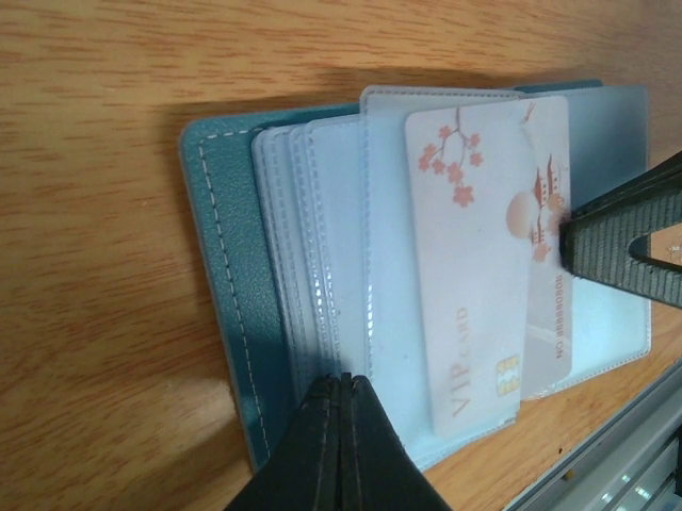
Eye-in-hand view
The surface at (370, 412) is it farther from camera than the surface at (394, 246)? nope
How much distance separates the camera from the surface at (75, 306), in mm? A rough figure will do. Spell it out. seventy-one millimetres
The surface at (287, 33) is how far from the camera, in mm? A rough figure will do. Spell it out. eighty-six millimetres
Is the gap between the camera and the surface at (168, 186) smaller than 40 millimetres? nope
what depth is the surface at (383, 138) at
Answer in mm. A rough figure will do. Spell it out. ninety millimetres
